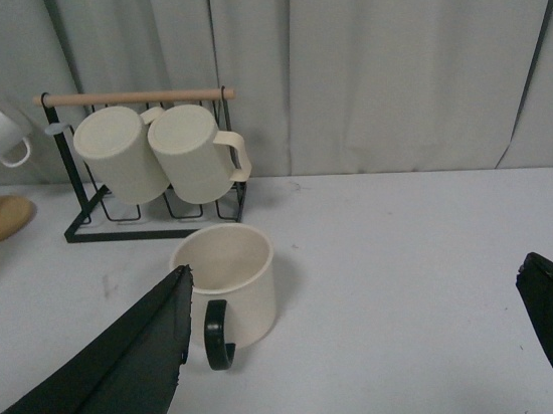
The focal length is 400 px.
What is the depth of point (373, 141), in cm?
61.1
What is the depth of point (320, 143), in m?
0.61
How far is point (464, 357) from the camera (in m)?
0.36
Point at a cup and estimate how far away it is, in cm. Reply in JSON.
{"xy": [229, 255], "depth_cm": 42.2}
